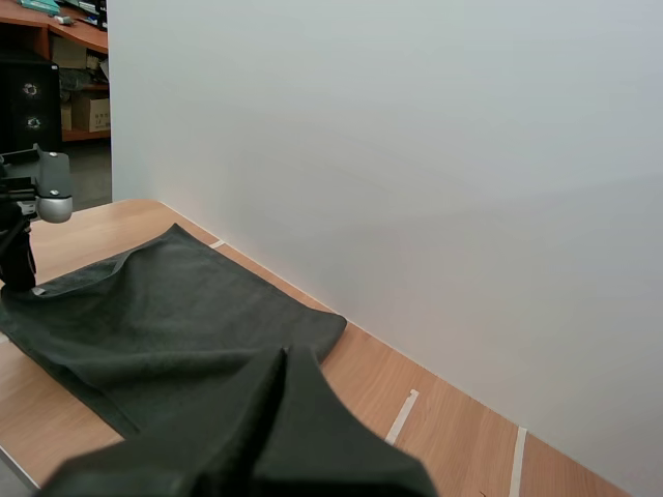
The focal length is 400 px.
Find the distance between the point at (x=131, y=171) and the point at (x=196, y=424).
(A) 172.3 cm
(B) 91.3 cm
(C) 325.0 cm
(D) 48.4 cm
(B)
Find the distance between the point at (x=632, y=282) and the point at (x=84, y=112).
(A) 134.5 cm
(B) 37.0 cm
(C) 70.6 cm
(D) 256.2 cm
(D)
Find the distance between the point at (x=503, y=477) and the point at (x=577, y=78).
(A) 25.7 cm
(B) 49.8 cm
(B)
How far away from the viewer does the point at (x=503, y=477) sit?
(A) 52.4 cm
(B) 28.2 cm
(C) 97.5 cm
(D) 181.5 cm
(A)
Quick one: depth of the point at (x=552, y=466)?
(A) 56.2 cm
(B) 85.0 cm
(A)
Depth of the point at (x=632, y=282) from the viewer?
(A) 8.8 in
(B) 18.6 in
(B)
